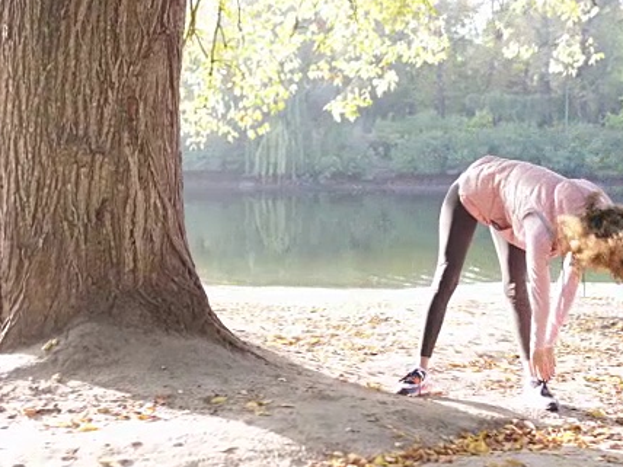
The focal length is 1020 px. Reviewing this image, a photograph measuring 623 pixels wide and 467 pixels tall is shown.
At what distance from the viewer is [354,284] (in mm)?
19862

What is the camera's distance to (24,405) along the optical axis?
14.7 ft

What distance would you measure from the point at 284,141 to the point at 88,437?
3491 centimetres

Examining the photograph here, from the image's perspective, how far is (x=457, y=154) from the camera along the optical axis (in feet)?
143

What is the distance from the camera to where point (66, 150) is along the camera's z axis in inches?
200

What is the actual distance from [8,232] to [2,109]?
64cm

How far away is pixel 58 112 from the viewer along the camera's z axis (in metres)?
5.09

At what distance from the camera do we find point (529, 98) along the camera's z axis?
1775 inches

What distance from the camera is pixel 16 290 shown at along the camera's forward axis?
5.19 meters

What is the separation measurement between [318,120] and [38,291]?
3737cm

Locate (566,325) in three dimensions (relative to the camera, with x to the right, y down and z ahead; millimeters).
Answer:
(2118, 761, 8516)

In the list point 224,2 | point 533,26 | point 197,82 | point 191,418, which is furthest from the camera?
point 533,26

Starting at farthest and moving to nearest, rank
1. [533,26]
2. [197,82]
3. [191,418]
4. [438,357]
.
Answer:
1. [533,26]
2. [197,82]
3. [438,357]
4. [191,418]

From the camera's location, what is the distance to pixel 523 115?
148 ft

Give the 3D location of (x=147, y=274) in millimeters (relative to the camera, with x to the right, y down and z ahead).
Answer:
(-847, 211, 5240)

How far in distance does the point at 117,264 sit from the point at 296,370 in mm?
1095

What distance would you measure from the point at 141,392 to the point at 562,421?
2.04 m

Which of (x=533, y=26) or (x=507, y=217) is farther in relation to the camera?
(x=533, y=26)

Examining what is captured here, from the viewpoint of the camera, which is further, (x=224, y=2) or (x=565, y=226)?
(x=224, y=2)

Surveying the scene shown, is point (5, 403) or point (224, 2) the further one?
point (224, 2)

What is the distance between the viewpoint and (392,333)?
25.3 ft

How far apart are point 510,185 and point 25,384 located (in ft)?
8.14

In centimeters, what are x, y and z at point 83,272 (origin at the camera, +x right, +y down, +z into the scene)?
(-115, 20, 511)
